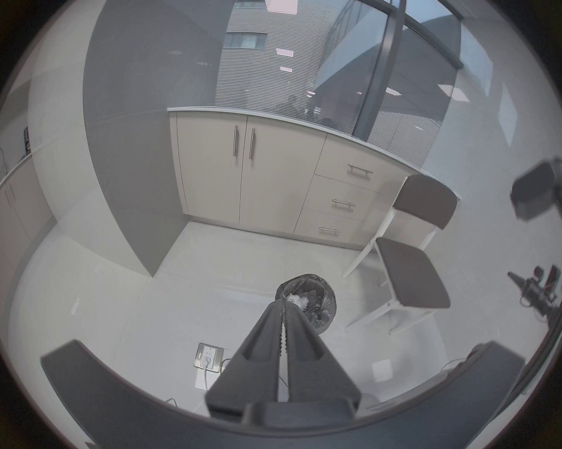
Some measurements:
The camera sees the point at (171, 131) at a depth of 604 millimetres.
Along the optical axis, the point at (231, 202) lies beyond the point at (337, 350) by 293 millimetres.
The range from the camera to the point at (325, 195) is 843 millimetres.
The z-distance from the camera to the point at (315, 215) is 941 millimetres.
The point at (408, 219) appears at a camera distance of 911 millimetres.
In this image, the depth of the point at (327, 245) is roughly 1193 millimetres.
